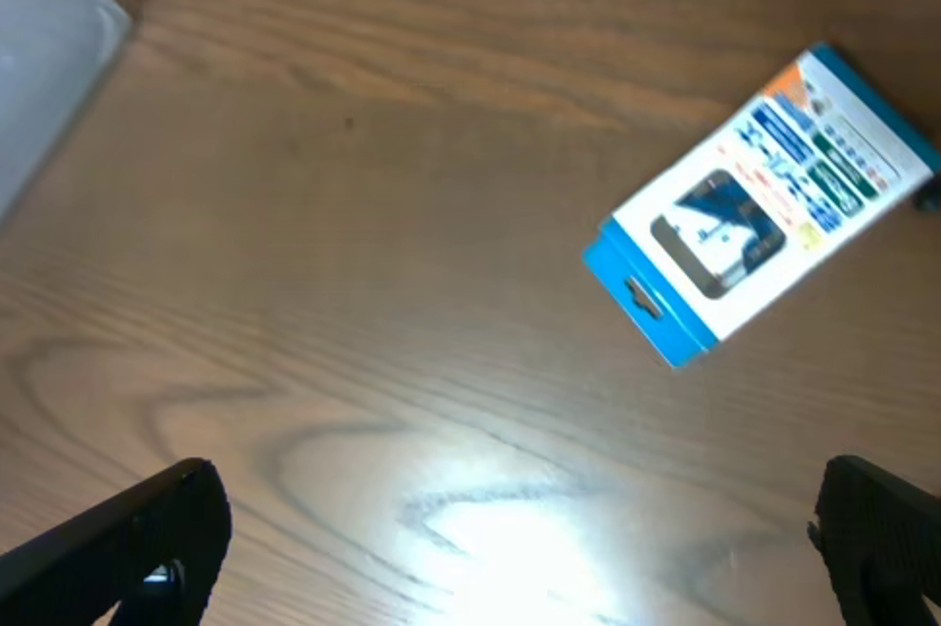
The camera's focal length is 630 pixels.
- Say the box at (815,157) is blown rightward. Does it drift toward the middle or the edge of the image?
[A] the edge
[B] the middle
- [A]
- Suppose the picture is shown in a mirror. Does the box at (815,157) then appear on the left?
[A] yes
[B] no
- [A]
